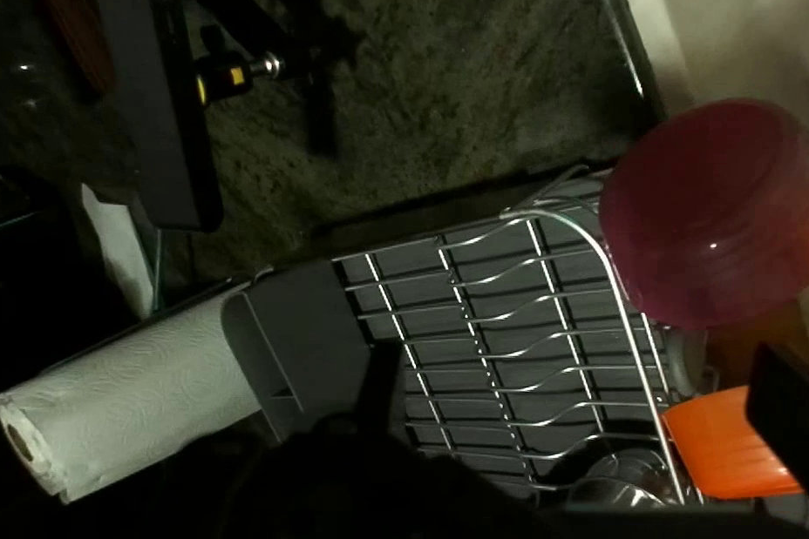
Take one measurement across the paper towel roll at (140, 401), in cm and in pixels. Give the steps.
Actual size ≈ 13.7 cm
Opposite edges: (112, 341), (166, 457)
Size in the image = sqrt((166 - 112)^2 + (457 - 341)^2) = 128 px
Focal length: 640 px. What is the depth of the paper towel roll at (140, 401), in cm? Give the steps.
Depth = focal length * actual size / size in the image = 640 * 13.7 / 128 = 68.5 cm
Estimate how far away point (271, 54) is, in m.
0.45
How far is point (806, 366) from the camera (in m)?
0.14
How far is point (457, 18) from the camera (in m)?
0.48
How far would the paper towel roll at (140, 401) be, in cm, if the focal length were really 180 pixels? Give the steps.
Depth = focal length * actual size / size in the image = 180 * 13.7 / 128 = 19.3 cm
